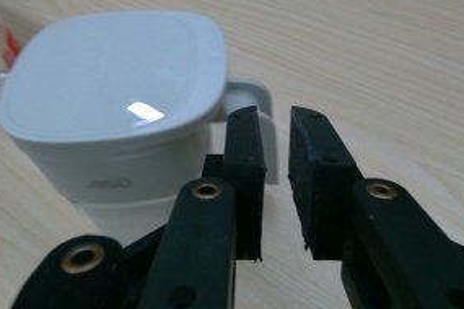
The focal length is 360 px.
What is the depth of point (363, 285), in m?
0.07
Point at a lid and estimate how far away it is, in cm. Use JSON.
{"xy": [118, 77], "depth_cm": 13.8}
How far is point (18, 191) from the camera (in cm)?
23.4
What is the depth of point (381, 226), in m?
0.06
